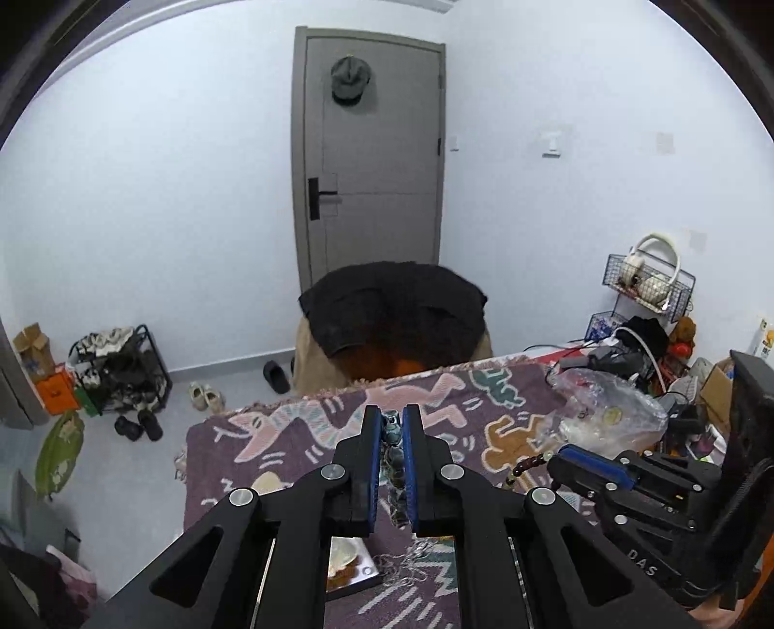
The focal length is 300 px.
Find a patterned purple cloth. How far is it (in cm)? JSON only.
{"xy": [487, 413], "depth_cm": 55.2}
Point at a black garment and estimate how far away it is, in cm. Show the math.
Pixel: (423, 313)
Opposite edges: (299, 302), (484, 322)
Span in pixels = sqrt((484 - 299)^2 + (322 - 302)^2) = 186 px
Actual span: about 49.1 cm
Depth = focal length * actual span / span in pixels = 300 * 49.1 / 186 = 79.2 cm
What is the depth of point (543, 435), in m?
0.458
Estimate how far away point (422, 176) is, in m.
1.591
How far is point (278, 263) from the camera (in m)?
1.564
